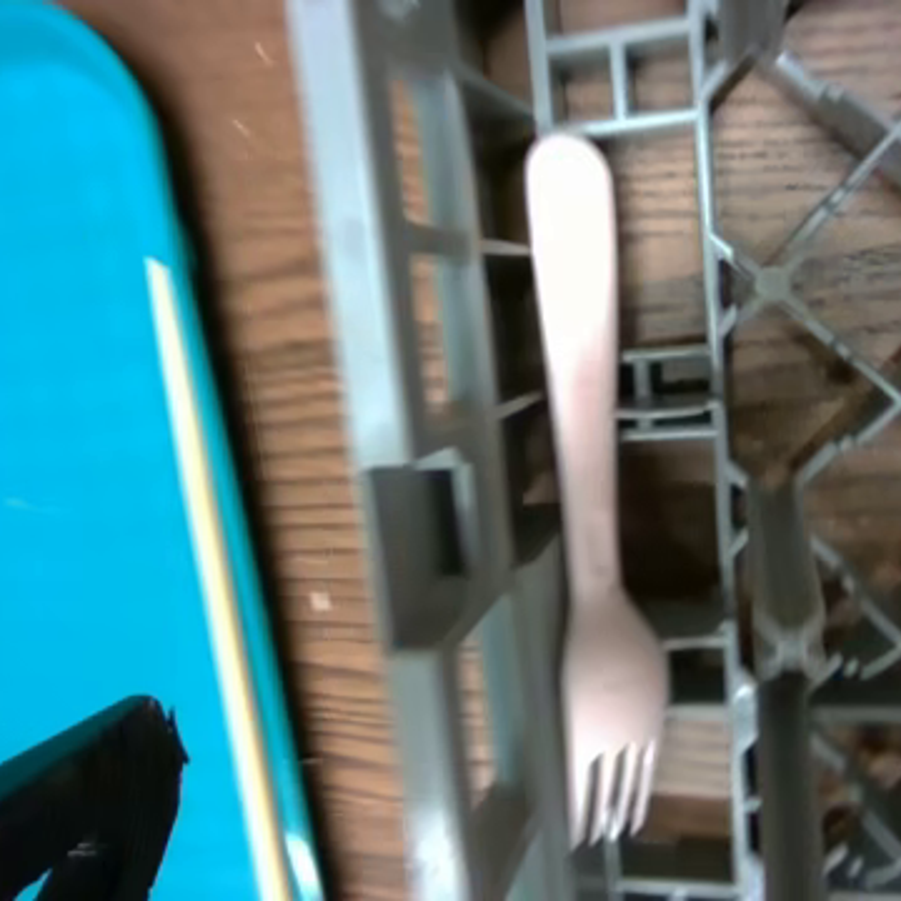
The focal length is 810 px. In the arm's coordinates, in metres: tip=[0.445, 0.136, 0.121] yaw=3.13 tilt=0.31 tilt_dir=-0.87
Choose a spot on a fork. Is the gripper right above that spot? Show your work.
Fork: at (616, 666)
Going straight down, the gripper lands at: (655, 493)
Error right in the image ≈ -0.003 m
Error up in the image ≈ -0.027 m
Image right, in the arm's axes = (cos(yaw), sin(yaw)) = (cos(3.13), sin(3.13)) = (-1.000, 0.012)
Image up, in the arm's axes = (-sin(yaw), cos(yaw)) = (-0.012, -1.000)
Move = error right * image right + error up * image up = -0.003 * (-1.000, 0.012) + (-0.027) * (-0.012, -1.000) = (0.003, 0.027) m
Target = tip + move = (0.445, 0.136) + (0.003, 0.027) = (0.448, 0.163) m
Distance to move = sqrt(0.003^2 + 0.027^2) = 0.027 m
Lined up (within 0.02 m)? 0.027 >= 0.02, so no
